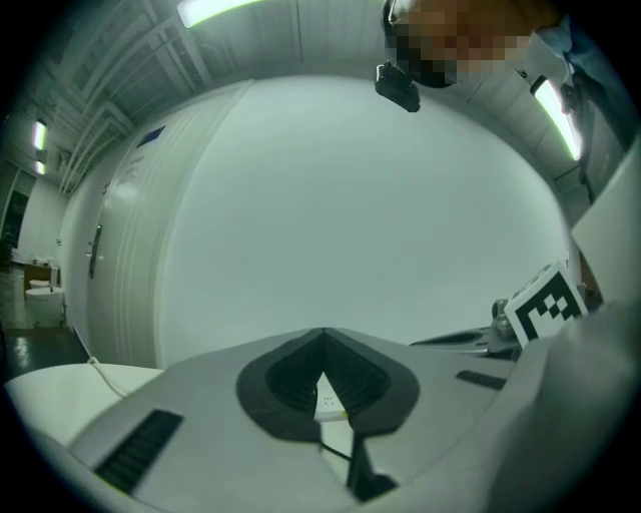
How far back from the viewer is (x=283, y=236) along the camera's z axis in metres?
0.32

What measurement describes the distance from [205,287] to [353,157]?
1.587 ft

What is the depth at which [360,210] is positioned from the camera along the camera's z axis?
325 mm

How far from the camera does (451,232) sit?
314 millimetres

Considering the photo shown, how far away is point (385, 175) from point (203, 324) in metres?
0.57

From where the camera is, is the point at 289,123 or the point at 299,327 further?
the point at 289,123

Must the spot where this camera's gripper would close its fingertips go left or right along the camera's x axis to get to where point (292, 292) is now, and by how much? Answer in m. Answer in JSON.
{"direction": "left", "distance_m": 0.068}

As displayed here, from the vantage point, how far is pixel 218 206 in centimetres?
33.2

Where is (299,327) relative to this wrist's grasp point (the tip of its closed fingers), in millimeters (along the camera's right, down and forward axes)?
(-54, 97, 190)

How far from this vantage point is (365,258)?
31.3cm

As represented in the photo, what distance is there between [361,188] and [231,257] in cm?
33.8

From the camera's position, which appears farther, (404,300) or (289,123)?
(289,123)

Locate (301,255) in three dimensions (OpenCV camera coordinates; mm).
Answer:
(-42, 0, 316)

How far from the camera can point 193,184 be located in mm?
341

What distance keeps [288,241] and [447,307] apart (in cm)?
40.7

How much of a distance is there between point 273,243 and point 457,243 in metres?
0.45

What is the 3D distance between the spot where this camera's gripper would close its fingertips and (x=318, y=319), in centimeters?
20.8

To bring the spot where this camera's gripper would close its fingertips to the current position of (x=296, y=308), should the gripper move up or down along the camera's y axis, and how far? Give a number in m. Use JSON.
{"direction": "down", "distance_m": 0.056}

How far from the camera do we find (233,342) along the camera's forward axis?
29.1 centimetres

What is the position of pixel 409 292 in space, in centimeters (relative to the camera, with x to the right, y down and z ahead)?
(19.3, 8.0, 30.3)

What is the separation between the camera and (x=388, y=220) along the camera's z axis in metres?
0.32

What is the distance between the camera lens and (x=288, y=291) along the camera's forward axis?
0.31 m

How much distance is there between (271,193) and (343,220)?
0.18 m

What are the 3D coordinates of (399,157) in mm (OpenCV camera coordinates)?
(212, -270, 345)
